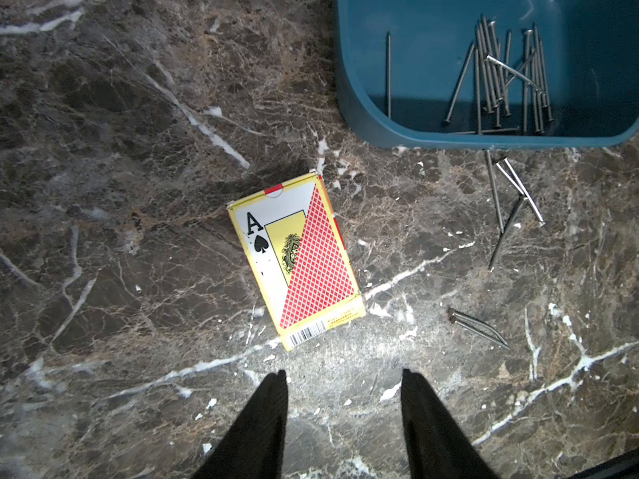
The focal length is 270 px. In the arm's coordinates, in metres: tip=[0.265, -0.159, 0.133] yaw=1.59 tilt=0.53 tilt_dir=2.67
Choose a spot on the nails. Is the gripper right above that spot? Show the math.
Nails: pixel (504, 78)
Spot straight below the gripper: (308, 307)
Gap right in the picture ≈ 0.177 m
Gap up in the picture ≈ 0.179 m
Picture right, in the arm's axes = (cos(yaw), sin(yaw)) = (cos(1.59), sin(1.59)) = (-0.019, 1.000)
Picture up, in the arm's axes = (-sin(yaw), cos(yaw)) = (-1.000, -0.019)
Move = gap right · picture right + gap up · picture up = 0.177 · (-0.019, 1.000) + 0.179 · (-1.000, -0.019) = (-0.182, 0.174) m
New position = tip + move = (0.265, -0.159) + (-0.182, 0.174) = (0.083, 0.015) m
Distance to move = √((-0.182)² + 0.174²) = 0.252 m
Lined up (within 0.02 m)? 0.252 ≥ 0.02, so no
